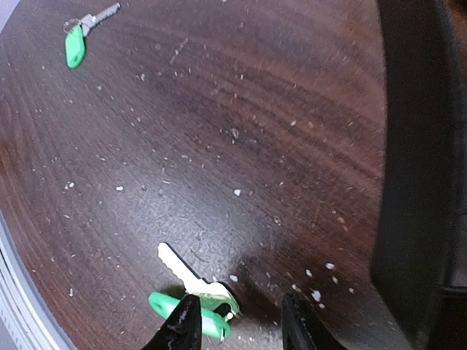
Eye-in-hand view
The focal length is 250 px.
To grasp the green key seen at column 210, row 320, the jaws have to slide left.
